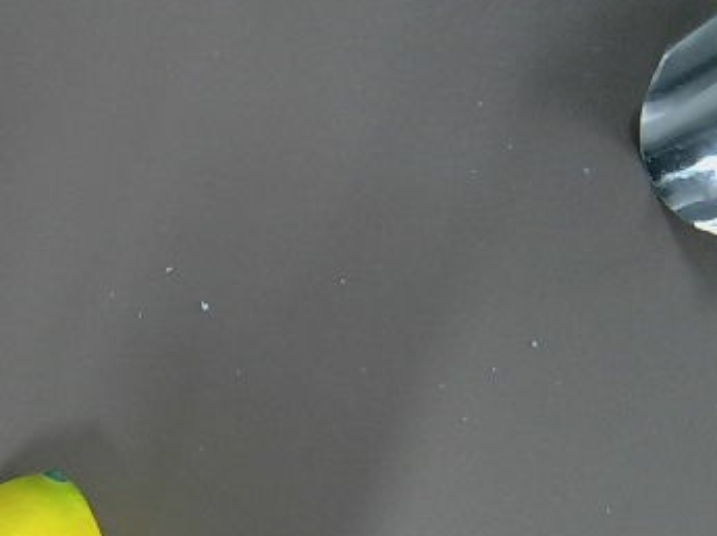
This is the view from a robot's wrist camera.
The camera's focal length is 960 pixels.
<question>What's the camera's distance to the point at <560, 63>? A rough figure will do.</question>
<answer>Roughly 35 cm.</answer>
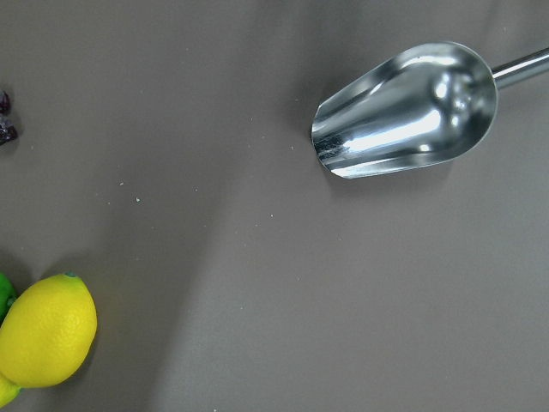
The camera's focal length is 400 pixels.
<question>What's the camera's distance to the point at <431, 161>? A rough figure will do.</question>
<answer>Roughly 33 cm.</answer>
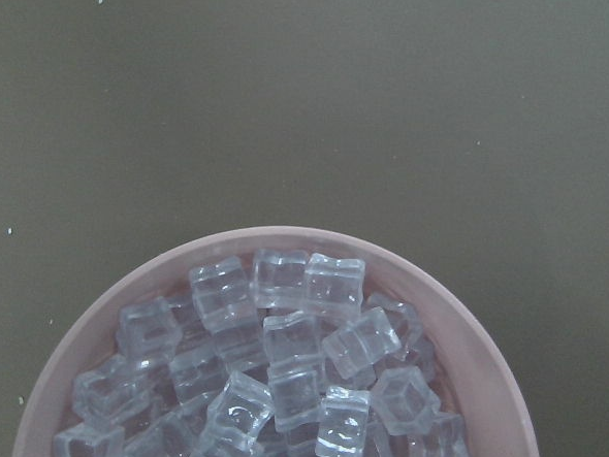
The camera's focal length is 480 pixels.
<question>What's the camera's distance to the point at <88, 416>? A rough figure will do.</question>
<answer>Roughly 20 cm.</answer>
